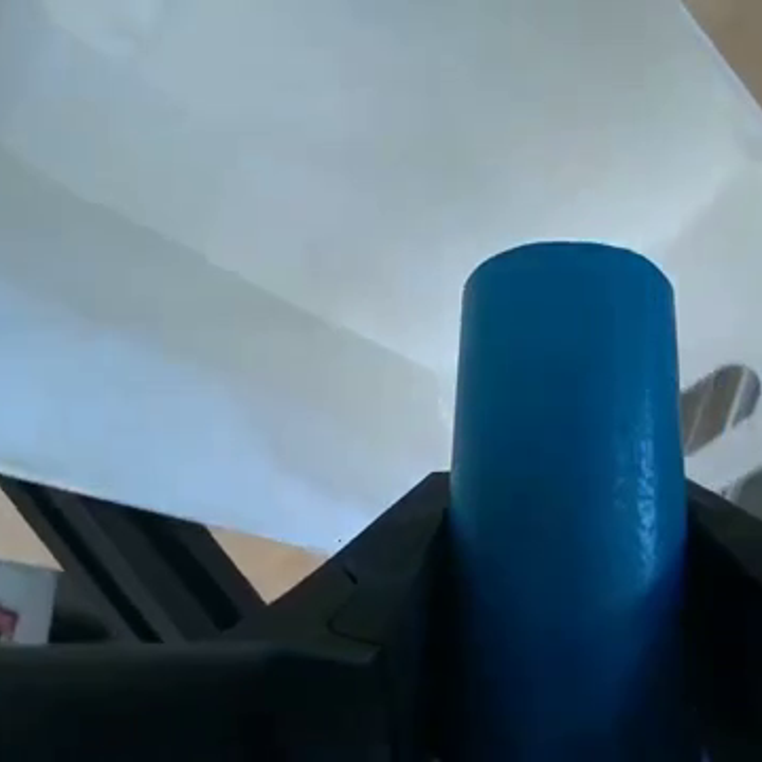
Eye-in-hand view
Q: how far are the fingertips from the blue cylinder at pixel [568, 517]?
0.035 m
